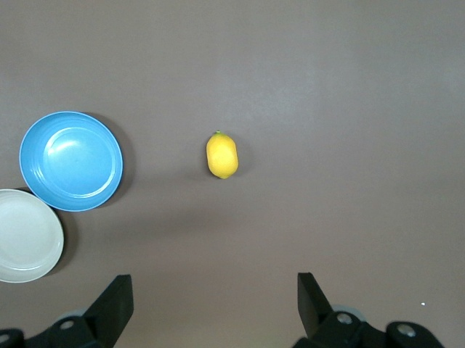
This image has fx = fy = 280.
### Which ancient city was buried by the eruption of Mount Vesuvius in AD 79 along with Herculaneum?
Pompeii

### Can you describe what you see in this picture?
A yellow lemon, a blue plate and a partly visible white plate sit on a plain greyish-brown surface, with black gripper parts showing along the bottom edge.

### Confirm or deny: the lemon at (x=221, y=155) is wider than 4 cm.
yes

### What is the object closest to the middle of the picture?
It is a yellow lemon.

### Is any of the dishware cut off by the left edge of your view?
Yes, the white plate is cut off by the left edge.

